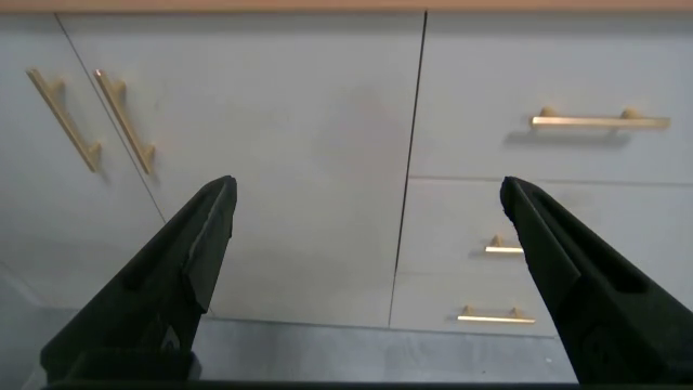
Depth-wise, the spot at pixel (250,289) exceeds the spot at pixel (610,20) by 41.7 cm.
